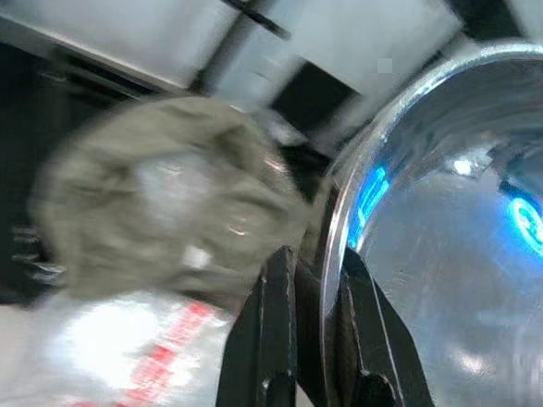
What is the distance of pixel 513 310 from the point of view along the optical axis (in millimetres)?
133

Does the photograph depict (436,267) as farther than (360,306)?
Yes

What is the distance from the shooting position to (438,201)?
13.1 cm

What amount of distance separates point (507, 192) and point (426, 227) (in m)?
0.040

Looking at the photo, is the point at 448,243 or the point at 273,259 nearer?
the point at 273,259

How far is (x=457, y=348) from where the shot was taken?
4.86 inches

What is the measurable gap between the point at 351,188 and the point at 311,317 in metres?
0.029

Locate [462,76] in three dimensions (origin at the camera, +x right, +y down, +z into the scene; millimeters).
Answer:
(52, -35, 101)

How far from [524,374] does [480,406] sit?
0.022 metres

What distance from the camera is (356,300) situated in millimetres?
76

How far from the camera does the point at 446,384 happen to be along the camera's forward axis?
11.8 centimetres

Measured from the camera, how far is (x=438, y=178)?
13.0 cm

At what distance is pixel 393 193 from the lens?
0.402ft

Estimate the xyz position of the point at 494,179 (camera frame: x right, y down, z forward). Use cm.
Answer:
(8.3, -0.9, 13.8)

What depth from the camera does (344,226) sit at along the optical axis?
79 millimetres

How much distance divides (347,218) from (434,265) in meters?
0.065

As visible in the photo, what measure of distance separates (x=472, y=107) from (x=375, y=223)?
0.048 m

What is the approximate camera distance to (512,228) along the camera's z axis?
0.139 meters

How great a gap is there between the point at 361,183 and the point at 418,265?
0.057 m

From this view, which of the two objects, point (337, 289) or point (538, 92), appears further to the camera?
point (538, 92)

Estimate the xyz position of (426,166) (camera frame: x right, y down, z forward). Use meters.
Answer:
(0.053, -0.012, 0.126)
